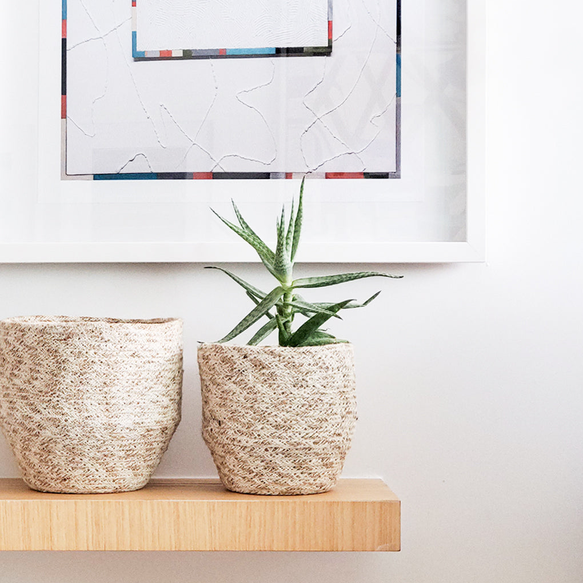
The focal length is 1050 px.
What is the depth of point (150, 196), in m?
1.28
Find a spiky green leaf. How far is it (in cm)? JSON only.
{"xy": [339, 279], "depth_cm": 116.2}
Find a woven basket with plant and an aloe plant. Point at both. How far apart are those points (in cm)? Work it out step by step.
Woven basket with plant: at (281, 382), depth ≈ 111.2 cm
Aloe plant: at (288, 286), depth ≈ 114.4 cm
Offset across the image ≈ 10.4 cm
Depth offset = 114.4 − 111.2 = 3.2 cm
Straight-line distance = √(offset across the image² + depth offset²) = √(10.4² + 3.2²) = 10.9 cm
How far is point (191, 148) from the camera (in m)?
1.28
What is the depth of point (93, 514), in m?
1.12
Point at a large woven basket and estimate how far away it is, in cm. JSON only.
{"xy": [88, 398], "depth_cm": 111.6}
